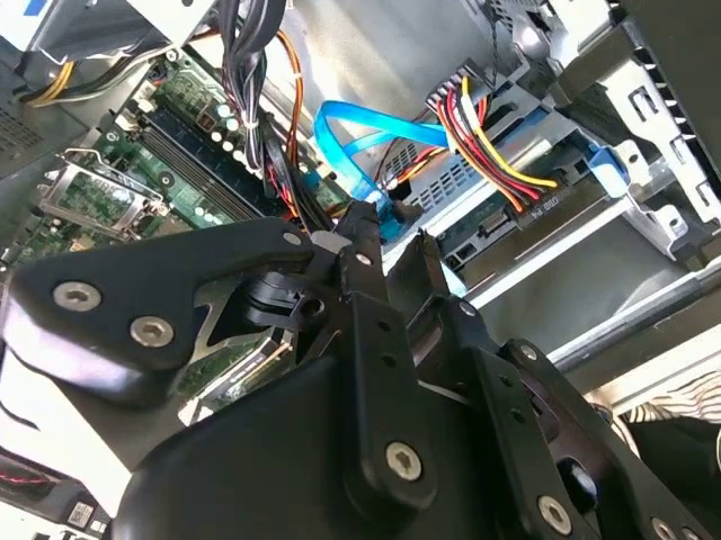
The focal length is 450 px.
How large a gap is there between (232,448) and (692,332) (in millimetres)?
201

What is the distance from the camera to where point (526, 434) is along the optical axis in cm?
7.9

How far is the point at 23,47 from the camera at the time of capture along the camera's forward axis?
141mm

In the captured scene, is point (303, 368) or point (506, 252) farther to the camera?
point (506, 252)

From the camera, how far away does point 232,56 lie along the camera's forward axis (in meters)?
0.203

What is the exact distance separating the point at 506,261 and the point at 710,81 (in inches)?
3.58

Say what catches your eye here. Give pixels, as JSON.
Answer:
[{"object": "blue wire", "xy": [349, 141]}]

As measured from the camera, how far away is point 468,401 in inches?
3.53

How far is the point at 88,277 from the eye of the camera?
0.235 feet

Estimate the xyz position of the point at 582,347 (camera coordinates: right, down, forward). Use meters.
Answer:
(0.101, 0.036, 0.199)

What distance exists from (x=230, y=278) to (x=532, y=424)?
0.214 ft

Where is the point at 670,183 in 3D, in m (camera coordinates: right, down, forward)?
(0.123, -0.033, 0.174)

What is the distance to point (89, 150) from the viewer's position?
28.5 centimetres

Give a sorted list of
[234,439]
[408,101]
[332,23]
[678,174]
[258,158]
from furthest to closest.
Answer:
1. [408,101]
2. [332,23]
3. [258,158]
4. [678,174]
5. [234,439]

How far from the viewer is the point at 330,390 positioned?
3.04 inches

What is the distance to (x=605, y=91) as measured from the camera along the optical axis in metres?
0.148

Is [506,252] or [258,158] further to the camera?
[258,158]

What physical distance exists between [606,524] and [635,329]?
13.2 centimetres
